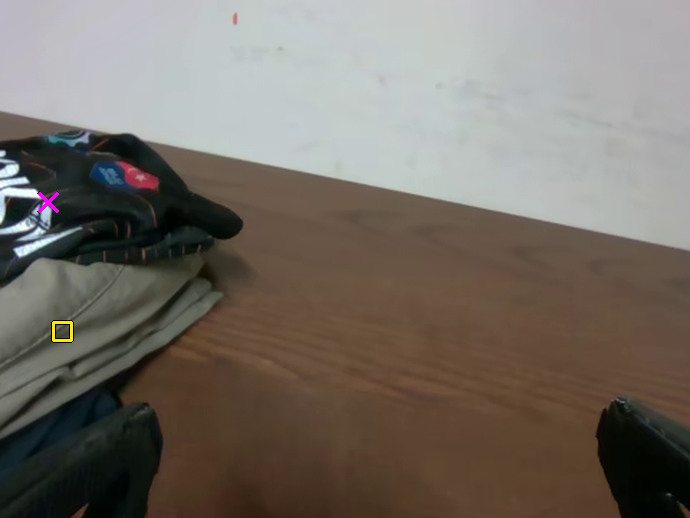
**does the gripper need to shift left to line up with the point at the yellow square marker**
Yes

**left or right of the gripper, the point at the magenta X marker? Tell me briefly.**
Looks like left.

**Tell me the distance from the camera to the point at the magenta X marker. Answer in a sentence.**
I'd estimate 256 mm.

